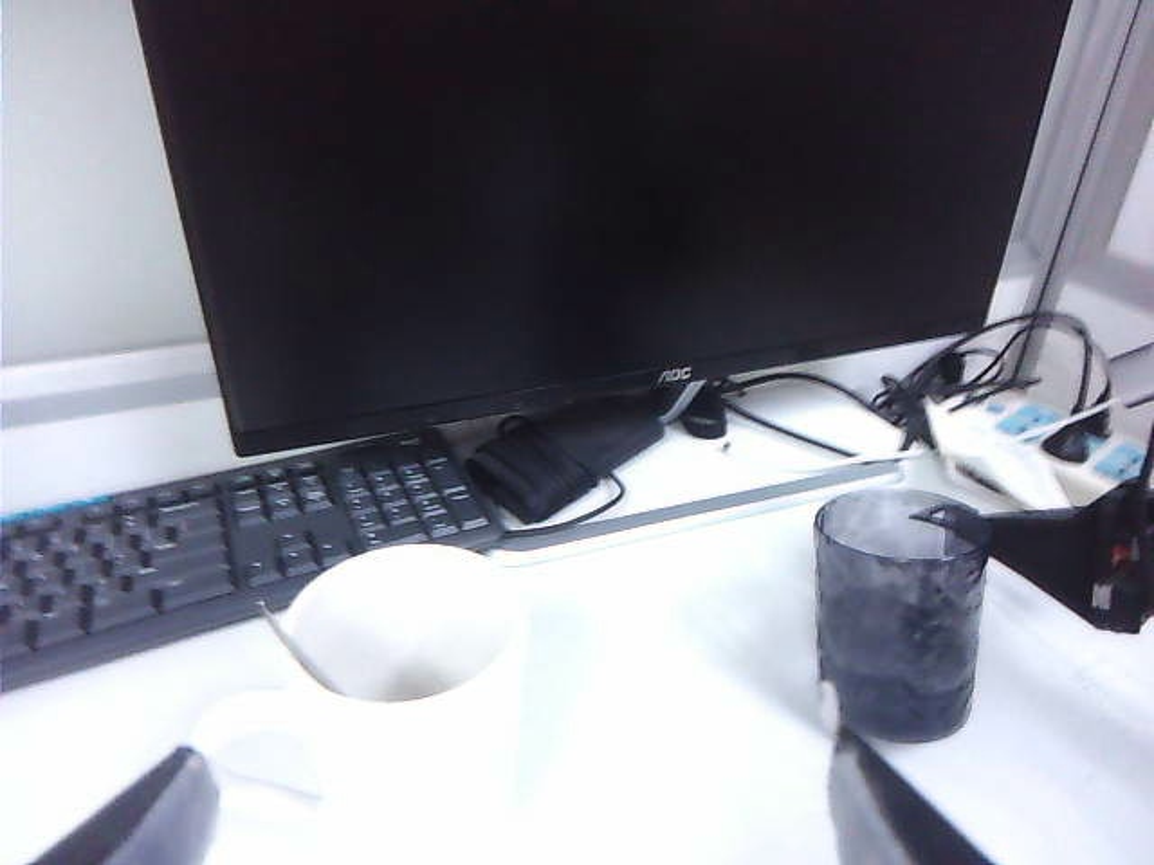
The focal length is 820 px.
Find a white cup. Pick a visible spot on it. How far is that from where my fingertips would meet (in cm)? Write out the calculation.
Where the fingertips would meet: at (512, 762), depth ≈ 9.5 cm
White cup: at (415, 629), depth ≈ 34.3 cm
Ahead = object depth - fingertip depth = 34.3 - 9.5 = 24.8 cm
Right of the fingertips ≈ -6.5 cm
Down from the fingertips ≈ 4.4 cm
Distance = √(ahead² + right² + down²) = √(24.8² + (-6.5)² + 4.4²) = 26.0 cm
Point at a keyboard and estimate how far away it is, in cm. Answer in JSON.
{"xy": [110, 577], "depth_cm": 44.8}
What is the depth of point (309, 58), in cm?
37.4
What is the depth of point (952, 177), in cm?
55.0
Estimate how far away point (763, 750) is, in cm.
39.9
